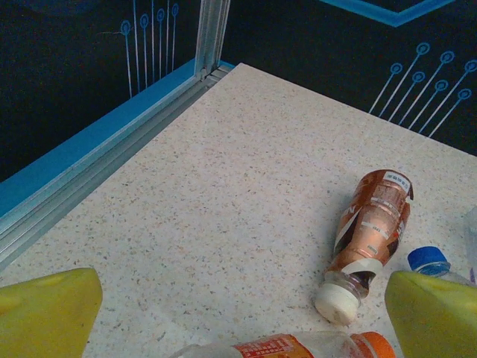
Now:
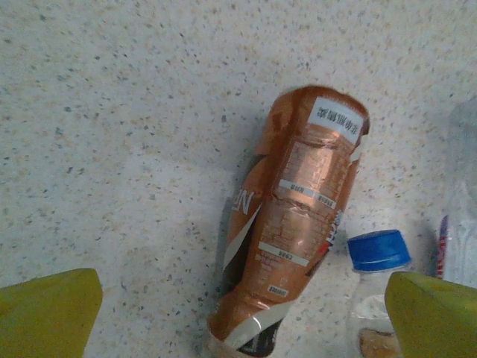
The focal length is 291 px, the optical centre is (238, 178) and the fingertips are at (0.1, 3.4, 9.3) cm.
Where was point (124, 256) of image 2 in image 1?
[272, 237]
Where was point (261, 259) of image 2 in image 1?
[362, 229]
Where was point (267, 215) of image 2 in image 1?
[366, 210]
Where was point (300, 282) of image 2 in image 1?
[384, 251]
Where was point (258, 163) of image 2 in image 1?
[356, 196]
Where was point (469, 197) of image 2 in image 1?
out of view
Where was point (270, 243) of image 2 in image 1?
[368, 222]
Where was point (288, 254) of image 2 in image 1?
[378, 228]
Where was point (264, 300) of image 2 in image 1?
[364, 253]
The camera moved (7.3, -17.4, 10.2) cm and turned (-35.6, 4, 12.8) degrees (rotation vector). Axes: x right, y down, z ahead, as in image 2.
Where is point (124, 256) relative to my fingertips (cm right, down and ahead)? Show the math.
In image 1: (272, 237)
Lens distortion: small
Without the rotation = (272, 237) rotated by (35.6, -4, -12.8) degrees = (244, 42)
Parallax in y = 42 - 256 = -214 px
Pixels from centre = 42 - 178 = -136 px
Depth = (focal length * move down - pixels from centre * move ahead) / parallax = (291 * (-17.4) - (-136) * 10.2) / (-214) = (-5063.4 - (-1387.2)) / (-214) = -3676.2 / (-214) = 17.2 cm
Right of the camera = (x - centre x) * depth / focal length = (124 - 238) * 17.2 / 291 = -6.7 cm
Down from the camera = (y - centre y) * depth / focal length = (256 - 178) * 17.2 / 291 = 4.6 cm
From the fingertips = (right, down, depth) - fingertips = (-6.7, 4.6, 17.2) - (0.1, 3.4, 9.3) = (-6.8, 1.2, 7.9) cm
Would closing now pinch that exact spot? no
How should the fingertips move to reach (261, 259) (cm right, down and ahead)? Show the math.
In image 1: (362, 229)
Lens distortion: small
Without the rotation = (362, 229) rotated by (35.6, -4, -12.8) degrees = (339, 10)
Parallax in y = 10 - 259 = -249 px
Pixels from centre = 10 - 178 = -168 px
Depth = (focal length * move down - pixels from centre * move ahead) / parallax = (291 * (-17.4) - (-168) * 10.2) / (-249) = (-5063.4 - (-1713.6)) / (-249) = -3349.8 / (-249) = 13.5 cm
Right of the camera = (x - centre x) * depth / focal length = (261 - 238) * 13.5 / 291 = 1.1 cm
Down from the camera = (y - centre y) * depth / focal length = (259 - 178) * 13.5 / 291 = 3.8 cm
From the fingertips = (right, down, depth) - fingertips = (1.1, 3.8, 13.5) - (0.1, 3.4, 9.3) = (1.0, 0.4, 4.2) cm
Would closing now pinch that exact spot? no
